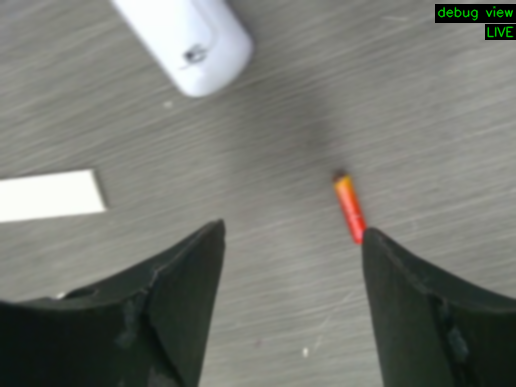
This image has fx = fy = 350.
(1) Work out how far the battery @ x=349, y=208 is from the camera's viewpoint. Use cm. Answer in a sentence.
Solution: The z-distance from the camera to the battery @ x=349, y=208 is 20.4 cm.
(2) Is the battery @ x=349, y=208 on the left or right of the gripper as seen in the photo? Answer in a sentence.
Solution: Relative to the end effector, the battery @ x=349, y=208 falls on the right.
